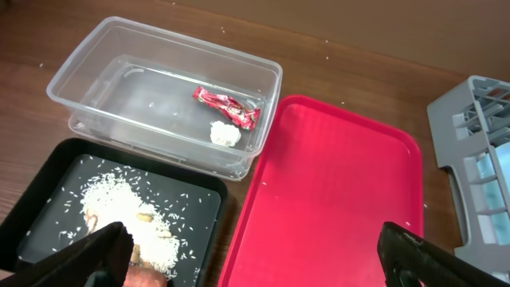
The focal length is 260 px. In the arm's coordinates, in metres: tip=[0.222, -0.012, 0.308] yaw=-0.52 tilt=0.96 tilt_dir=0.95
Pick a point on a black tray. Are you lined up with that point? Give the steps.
Black tray: pixel (48, 191)
Going straight down, the gripper lands at: (223, 270)
Gap right in the picture ≈ -0.266 m
Gap up in the picture ≈ 0.101 m
Picture right, in the arm's axes = (cos(yaw), sin(yaw)) = (cos(-0.52), sin(-0.52)) = (0.868, -0.497)
Picture up, in the arm's axes = (-sin(yaw), cos(yaw)) = (0.497, 0.868)
Move = gap right * picture right + gap up * picture up = -0.266 * (0.868, -0.497) + 0.101 * (0.497, 0.868) = (-0.181, 0.220) m
Goal = tip + move = (0.222, -0.012) + (-0.181, 0.220) = (0.041, 0.208) m
Distance to move = sqrt((-0.181)^2 + 0.220^2) = 0.285 m
Lined up (within 0.02 m)? 0.285 >= 0.02, so no
